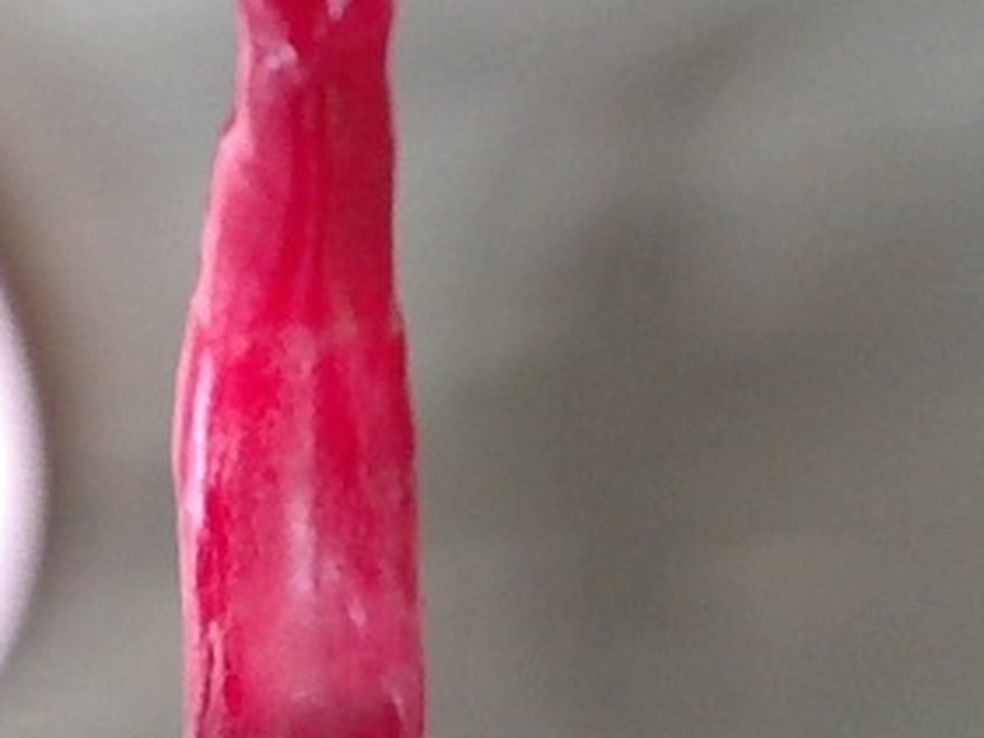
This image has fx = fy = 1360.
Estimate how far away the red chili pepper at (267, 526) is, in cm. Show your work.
Real span ≈ 2.3 cm
Opposite edges: (180, 527), (415, 525)
Span in the image = √((415 - 180)² + (527 - 525)²) = 235 px
Distance = focal length · real span / span in the image = 1360 · 2.3 / 235 = 13.3 cm
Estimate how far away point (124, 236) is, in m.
0.264
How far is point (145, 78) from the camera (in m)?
0.252
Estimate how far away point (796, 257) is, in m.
0.242
